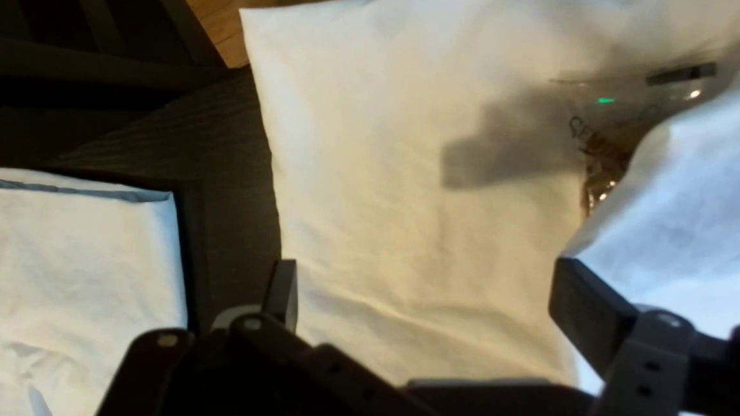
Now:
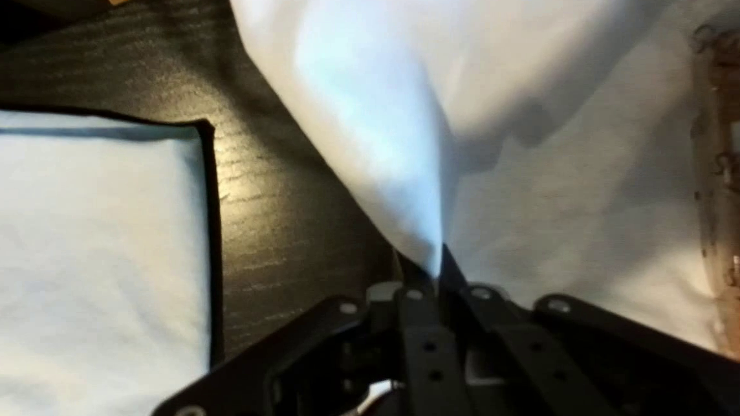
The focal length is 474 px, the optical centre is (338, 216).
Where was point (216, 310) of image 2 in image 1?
[190, 309]
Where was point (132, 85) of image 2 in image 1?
[140, 166]
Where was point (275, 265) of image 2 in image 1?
[222, 284]
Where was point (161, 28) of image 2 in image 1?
[152, 133]
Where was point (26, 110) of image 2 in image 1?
[92, 178]
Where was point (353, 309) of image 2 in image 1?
on the gripper
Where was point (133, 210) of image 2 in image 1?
[136, 242]
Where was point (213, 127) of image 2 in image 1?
[182, 192]
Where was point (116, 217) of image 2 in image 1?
[128, 245]
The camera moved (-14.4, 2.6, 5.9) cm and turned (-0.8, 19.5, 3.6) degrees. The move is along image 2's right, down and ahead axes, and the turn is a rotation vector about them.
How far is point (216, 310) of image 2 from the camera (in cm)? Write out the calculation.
Same point in image 1: (190, 309)
Lens distortion: small
Without the rotation = (190, 309) rotated by (0.8, -19.5, -3.6) degrees = (-8, 336)
Disparity in x = -8 - 216 = -224 px
Pixels from centre = -8 - 338 = -346 px
Depth = (focal length * move right - pixels from centre * move ahead) / disparity = (474 * (-14.4) - (-346) * 5.9) / (-224) = (-6825.6 - (-2041.4)) / (-224) = -4784.2 / (-224) = 21.4 cm
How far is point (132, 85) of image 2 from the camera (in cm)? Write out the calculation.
Same point in image 1: (140, 166)
Lens distortion: small
Without the rotation = (140, 166) rotated by (0.8, -19.5, -3.6) degrees = (-96, 168)
Disparity in x = -96 - 132 = -228 px
Pixels from centre = -96 - 338 = -434 px
Depth = (focal length * move right - pixels from centre * move ahead) / disparity = (474 * (-14.4) - (-434) * 5.9) / (-228) = (-6825.6 - (-2560.6)) / (-228) = -4265 / (-228) = 18.7 cm
